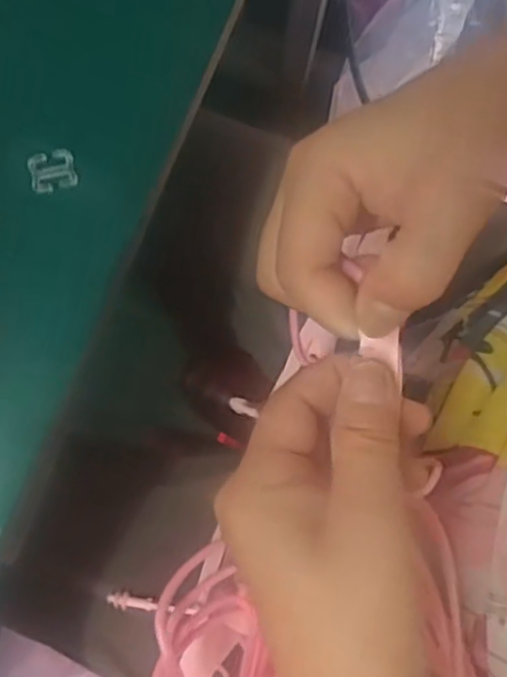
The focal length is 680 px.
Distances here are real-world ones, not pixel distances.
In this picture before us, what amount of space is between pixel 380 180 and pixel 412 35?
40.3 centimetres

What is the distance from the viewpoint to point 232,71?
3.081 feet

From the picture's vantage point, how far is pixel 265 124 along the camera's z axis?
970mm

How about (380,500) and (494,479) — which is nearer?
(380,500)

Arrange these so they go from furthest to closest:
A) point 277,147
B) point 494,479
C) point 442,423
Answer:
1. point 277,147
2. point 442,423
3. point 494,479

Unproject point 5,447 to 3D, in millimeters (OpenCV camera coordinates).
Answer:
(-323, 142, 869)

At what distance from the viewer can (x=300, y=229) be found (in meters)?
0.225

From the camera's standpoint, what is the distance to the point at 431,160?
8.14 inches

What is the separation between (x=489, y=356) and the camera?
32.9 centimetres

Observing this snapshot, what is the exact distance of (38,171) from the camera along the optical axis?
11.40 inches

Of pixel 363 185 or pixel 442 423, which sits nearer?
pixel 363 185

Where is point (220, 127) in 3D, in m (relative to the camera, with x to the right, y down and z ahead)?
(-0.024, -0.151, 0.484)

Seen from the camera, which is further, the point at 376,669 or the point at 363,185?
the point at 363,185

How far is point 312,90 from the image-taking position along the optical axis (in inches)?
37.14

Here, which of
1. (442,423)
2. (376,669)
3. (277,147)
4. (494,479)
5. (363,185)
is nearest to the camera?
(376,669)

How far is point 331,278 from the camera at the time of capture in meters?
0.227

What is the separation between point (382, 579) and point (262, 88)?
87.0 centimetres

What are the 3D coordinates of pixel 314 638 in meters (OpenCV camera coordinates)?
(0.017, 0.085, 0.190)

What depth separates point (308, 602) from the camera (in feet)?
0.634

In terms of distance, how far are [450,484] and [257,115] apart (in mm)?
767

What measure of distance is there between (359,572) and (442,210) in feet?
0.352

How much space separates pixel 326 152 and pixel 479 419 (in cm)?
16.0

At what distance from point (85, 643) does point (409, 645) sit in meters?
0.277
